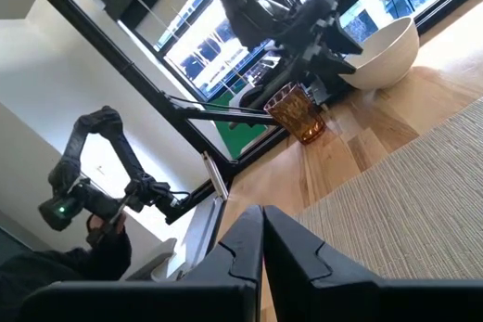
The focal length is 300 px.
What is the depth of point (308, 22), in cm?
49.0
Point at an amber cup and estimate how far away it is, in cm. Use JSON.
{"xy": [289, 107], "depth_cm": 61.2}
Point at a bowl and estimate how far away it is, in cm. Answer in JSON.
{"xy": [384, 62], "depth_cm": 50.0}
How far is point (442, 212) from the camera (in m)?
0.27
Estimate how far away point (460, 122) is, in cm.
33.8
